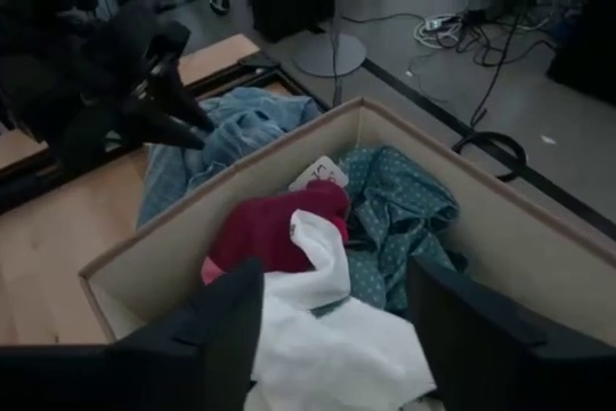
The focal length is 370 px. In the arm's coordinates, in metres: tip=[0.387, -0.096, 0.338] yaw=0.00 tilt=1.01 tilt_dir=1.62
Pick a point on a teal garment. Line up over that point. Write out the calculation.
Teal garment: pixel (399, 206)
Spot straight below the gripper: (333, 394)
Offset right in the picture ≈ 0.068 m
Offset up in the picture ≈ 0.154 m
Picture right, in the arm's axes = (cos(yaw), sin(yaw)) = (cos(0.00), sin(0.00)) = (1.000, 0.000)
Picture up, in the arm's axes = (-sin(yaw), cos(yaw)) = (0.000, 1.000)
Move = offset right × picture right + offset up × picture up = 0.068 × (1.000, 0.000) + 0.154 × (0.000, 1.000) = (0.068, 0.154) m
New position = tip + move = (0.387, -0.096) + (0.068, 0.154) = (0.455, 0.058) m
Length of the move = √(0.068² + 0.154²) = 0.168 m
Lined up to begin with (within 0.02 m)? 0.168 ≥ 0.02, so no
